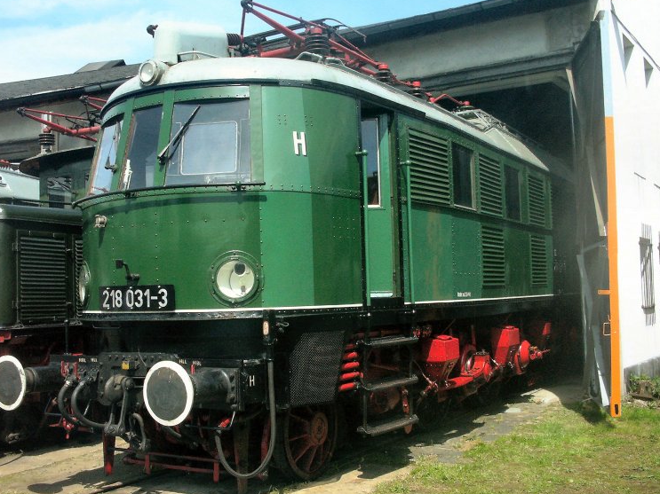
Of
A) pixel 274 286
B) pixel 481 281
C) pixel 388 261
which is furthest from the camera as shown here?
pixel 481 281

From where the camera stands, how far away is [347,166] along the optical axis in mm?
6859

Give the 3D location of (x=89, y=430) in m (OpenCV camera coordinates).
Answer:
(-2.09, 1.59, 6.64)

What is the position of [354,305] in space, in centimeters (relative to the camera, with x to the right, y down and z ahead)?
(22, 51, 676)

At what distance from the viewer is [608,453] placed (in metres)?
7.77

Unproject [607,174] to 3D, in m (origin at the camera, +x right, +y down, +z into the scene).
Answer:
(3.42, -0.90, 9.53)

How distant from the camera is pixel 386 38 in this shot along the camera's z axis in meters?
14.7

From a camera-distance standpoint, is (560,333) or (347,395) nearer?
(347,395)

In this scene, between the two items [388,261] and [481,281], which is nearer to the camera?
[388,261]

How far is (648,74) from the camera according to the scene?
13267mm

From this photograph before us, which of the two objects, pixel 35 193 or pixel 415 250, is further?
pixel 35 193

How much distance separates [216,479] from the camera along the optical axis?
20.9ft

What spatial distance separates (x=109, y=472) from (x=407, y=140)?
4207 mm

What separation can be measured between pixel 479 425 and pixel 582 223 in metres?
3.32

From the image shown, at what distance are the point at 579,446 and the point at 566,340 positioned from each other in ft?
19.9

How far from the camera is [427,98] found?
10.1m

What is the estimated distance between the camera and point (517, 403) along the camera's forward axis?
1129 cm

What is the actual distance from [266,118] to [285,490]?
3.18 metres

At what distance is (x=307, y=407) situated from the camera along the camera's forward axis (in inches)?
267

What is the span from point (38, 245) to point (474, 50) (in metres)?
8.42

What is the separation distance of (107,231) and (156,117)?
1077mm

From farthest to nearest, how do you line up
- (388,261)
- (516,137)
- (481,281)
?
(516,137), (481,281), (388,261)

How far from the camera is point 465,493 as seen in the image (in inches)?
250
